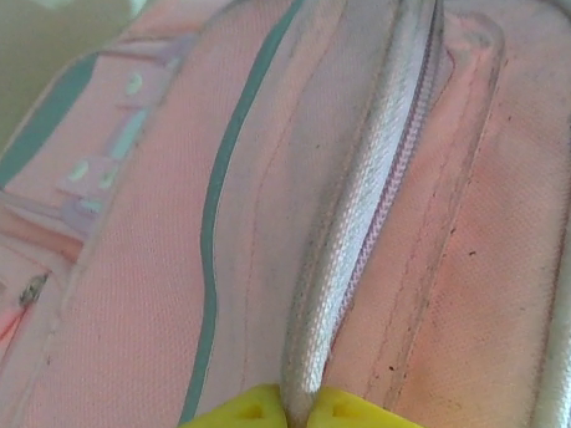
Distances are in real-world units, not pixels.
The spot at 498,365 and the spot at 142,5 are 0.422 m apart.
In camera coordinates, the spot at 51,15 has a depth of 0.376 m.
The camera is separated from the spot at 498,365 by 0.095 m.
